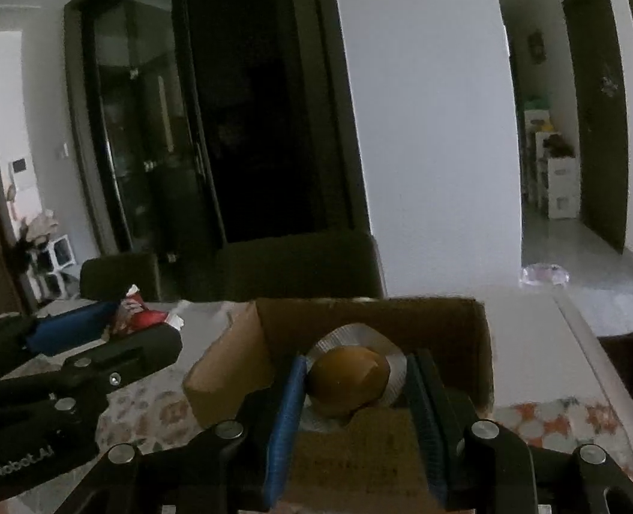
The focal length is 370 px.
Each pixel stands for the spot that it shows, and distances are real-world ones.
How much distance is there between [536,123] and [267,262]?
11.974ft

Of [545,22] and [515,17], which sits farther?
[515,17]

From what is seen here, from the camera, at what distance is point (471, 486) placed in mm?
57

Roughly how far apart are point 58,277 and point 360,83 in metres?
1.954

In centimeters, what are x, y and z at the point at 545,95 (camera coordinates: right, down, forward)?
(238.3, -174.8, 311.8)

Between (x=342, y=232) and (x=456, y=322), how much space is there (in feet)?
1.439

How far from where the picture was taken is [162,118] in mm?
1623

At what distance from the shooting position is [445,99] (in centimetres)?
116.9

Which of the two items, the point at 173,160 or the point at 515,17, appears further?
the point at 515,17

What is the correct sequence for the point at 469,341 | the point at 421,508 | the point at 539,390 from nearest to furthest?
the point at 421,508 → the point at 469,341 → the point at 539,390

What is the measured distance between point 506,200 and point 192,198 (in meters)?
1.405

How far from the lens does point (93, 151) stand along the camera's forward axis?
1761 millimetres

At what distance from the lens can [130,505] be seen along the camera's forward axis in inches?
1.97

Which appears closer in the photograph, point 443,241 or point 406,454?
point 406,454

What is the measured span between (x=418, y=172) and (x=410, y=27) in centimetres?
54.6

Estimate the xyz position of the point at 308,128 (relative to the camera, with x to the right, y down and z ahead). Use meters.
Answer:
(-0.043, -0.541, 1.501)

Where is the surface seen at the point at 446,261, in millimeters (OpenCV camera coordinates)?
(506, 19, 1390)

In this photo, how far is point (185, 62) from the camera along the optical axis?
147.4 centimetres

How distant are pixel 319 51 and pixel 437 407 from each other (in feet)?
5.069

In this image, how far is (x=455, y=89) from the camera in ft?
3.758

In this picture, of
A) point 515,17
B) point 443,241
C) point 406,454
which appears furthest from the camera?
point 515,17

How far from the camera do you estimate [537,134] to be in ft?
9.884

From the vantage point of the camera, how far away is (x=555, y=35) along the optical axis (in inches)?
98.22
